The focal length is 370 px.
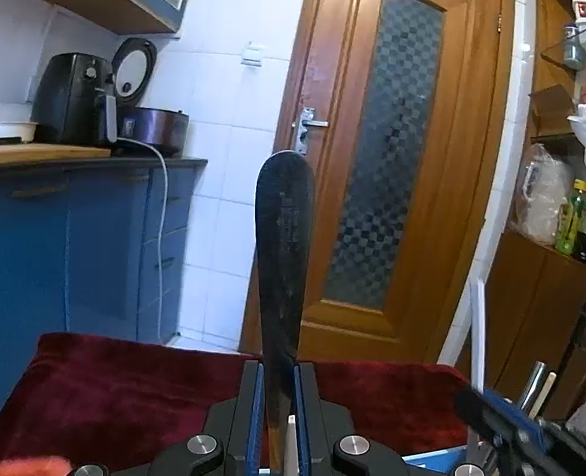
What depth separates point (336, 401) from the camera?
388mm

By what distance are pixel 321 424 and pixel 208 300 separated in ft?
4.988

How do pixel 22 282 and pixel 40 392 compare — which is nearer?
pixel 40 392

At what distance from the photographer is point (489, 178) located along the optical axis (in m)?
1.310

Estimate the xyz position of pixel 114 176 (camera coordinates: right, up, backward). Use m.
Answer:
(-0.446, 0.164, -0.848)

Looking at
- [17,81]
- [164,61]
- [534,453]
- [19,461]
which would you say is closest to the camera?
[534,453]

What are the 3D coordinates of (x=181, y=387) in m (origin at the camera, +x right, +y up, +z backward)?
(-0.117, -0.156, -0.353)

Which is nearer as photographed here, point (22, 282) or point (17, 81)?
point (22, 282)

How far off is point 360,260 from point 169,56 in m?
1.153

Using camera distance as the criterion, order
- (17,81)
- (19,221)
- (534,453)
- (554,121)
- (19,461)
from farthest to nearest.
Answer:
(554,121)
(17,81)
(19,221)
(19,461)
(534,453)

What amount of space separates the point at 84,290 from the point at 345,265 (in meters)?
0.960

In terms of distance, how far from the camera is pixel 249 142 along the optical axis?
4.598 ft

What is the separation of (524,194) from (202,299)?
134.9cm

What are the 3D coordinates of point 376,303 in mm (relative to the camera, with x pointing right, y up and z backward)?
(342, -263, -1458)

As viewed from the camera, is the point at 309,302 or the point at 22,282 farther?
the point at 309,302

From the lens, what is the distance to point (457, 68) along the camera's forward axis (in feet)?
4.076

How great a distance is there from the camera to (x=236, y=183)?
1437 mm

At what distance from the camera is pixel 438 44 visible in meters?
1.236

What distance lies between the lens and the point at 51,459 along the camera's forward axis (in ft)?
0.679

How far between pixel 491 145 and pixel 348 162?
592 mm

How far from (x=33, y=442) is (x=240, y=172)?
1.285m

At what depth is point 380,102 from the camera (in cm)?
130.5

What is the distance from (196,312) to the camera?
155.9 centimetres
